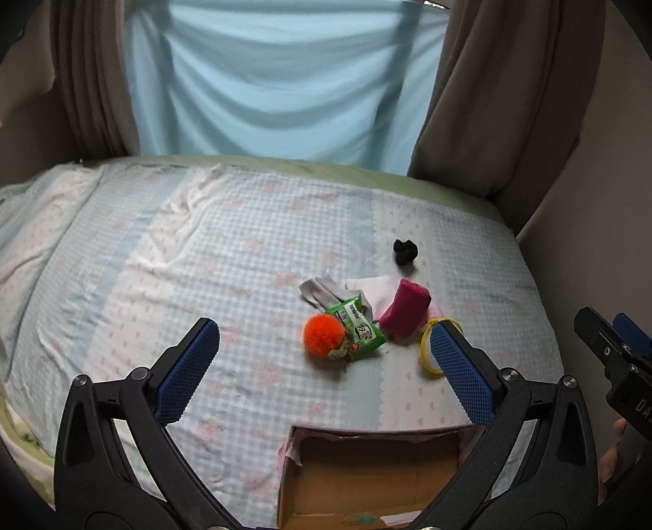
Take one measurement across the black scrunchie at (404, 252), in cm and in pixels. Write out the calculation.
Physical size ≈ 5.8 cm
Opposite edges: (405, 240), (405, 266)
Size in the image = 266 - 240 = 26 px
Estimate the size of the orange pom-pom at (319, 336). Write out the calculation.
Physical size ≈ 7.4 cm
Opposite edges: (305, 349), (338, 320)
Size in the image = √((338 - 305)² + (349 - 320)²) = 44 px
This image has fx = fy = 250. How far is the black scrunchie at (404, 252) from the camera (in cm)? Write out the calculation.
Distance from the camera = focal length × physical size / size in the image = 250 × 5.8 / 26 = 55.8 cm
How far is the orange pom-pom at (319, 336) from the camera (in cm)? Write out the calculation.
Distance from the camera = focal length × physical size / size in the image = 250 × 7.4 / 44 = 42.0 cm
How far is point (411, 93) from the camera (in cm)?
77.2
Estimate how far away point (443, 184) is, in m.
0.833
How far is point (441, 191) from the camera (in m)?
0.786
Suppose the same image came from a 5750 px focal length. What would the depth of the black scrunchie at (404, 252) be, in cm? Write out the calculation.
Distance from the camera = focal length × physical size / size in the image = 5750 × 5.8 / 26 = 1282.7 cm
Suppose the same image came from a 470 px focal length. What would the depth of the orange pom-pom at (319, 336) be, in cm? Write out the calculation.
Distance from the camera = focal length × physical size / size in the image = 470 × 7.4 / 44 = 79.0 cm
